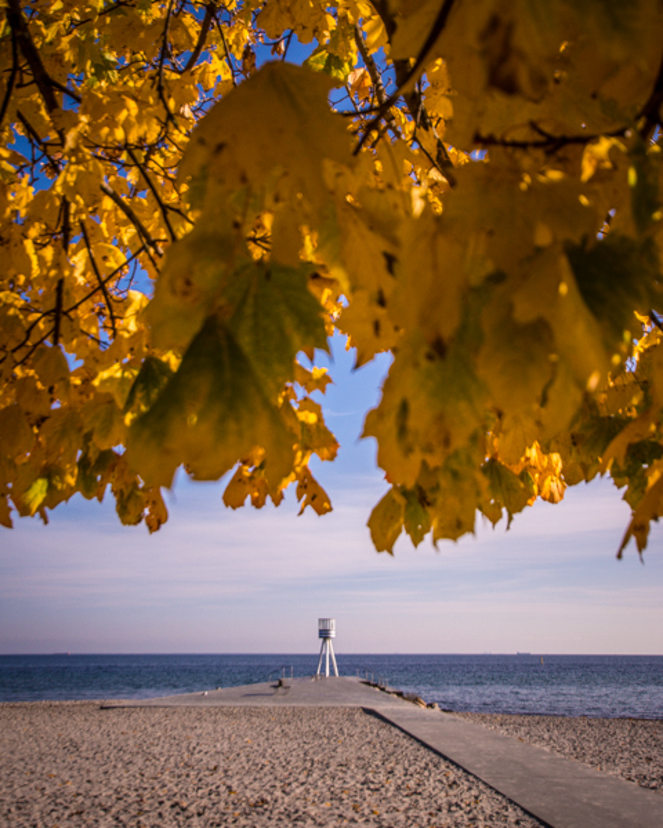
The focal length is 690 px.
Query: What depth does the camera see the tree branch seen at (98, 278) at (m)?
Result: 1.32
